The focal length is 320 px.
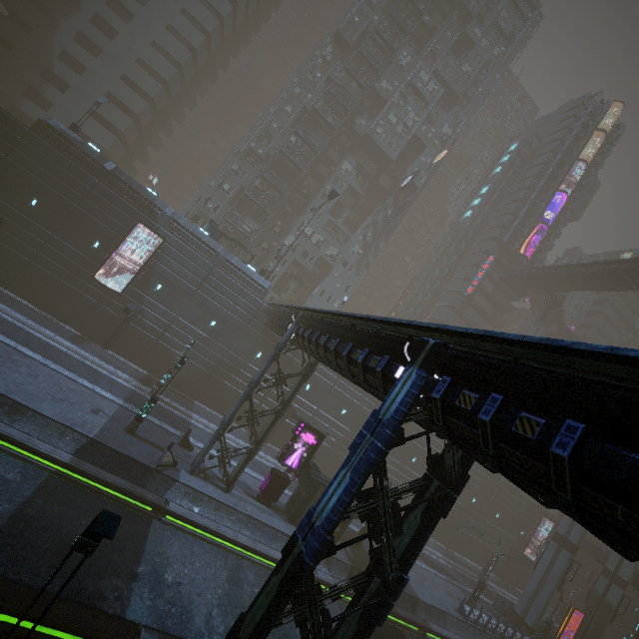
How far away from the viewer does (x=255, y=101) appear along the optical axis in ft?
248

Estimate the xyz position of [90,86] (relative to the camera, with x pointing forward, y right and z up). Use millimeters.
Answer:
(39156, -28082, 28572)

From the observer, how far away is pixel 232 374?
32.9 metres

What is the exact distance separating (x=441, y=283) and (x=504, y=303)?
39.2 feet

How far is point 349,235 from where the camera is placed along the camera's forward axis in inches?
2005

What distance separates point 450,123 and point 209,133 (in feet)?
172

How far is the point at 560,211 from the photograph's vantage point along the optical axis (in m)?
57.8

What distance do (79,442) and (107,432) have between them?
5.33ft

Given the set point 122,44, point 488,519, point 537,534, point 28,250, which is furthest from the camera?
point 537,534

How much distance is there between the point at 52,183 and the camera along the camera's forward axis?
27.1 meters

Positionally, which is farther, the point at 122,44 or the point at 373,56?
the point at 373,56

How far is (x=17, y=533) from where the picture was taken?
11.2 metres

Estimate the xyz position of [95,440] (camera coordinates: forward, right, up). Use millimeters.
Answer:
(16688, -11707, -6336)

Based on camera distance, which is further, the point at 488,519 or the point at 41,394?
the point at 488,519

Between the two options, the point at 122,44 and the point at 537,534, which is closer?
the point at 122,44

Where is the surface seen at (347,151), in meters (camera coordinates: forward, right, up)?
(49.84, 4.44, 26.25)

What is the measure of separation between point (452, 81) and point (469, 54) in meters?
5.94

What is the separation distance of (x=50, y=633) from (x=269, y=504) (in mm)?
13911

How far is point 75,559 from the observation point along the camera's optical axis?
38.4ft

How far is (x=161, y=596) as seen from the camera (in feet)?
41.1

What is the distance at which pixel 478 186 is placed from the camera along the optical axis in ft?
230

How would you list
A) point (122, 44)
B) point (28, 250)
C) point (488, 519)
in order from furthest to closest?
point (488, 519) > point (122, 44) > point (28, 250)

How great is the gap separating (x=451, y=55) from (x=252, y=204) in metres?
43.3
